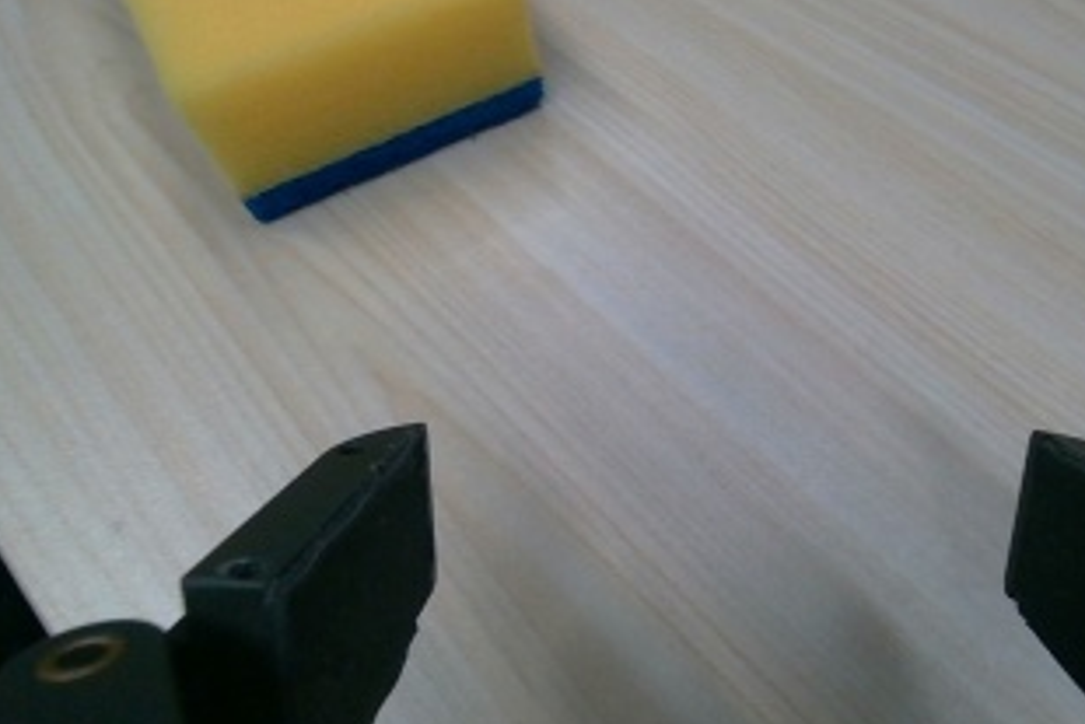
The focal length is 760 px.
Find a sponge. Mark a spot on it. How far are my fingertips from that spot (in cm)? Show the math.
Where the fingertips would meet: at (706, 453), depth ≈ 11.2 cm
Sponge: at (323, 82), depth ≈ 14.2 cm
Ahead = object depth - fingertip depth = 14.2 - 11.2 = 3.0 cm
Right of the fingertips ≈ -6.9 cm
Down from the fingertips ≈ -6.8 cm
Distance = √(ahead² + right² + down²) = √(3.0² + (-6.9)² + (-6.8)²) = 10.1 cm
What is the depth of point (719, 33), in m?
0.183
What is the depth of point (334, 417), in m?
0.141
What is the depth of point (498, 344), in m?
0.147
